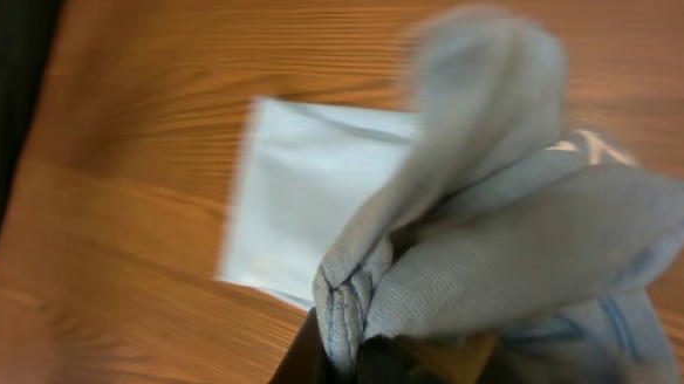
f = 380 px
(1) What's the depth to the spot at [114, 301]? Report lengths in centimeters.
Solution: 40
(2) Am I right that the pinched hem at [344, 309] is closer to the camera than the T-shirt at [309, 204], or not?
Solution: Yes.
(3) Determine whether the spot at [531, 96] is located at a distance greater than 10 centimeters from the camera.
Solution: Yes.
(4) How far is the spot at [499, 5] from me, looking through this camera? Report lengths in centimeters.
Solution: 25
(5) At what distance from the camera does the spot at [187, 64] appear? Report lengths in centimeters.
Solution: 37
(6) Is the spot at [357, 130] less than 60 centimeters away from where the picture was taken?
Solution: Yes.
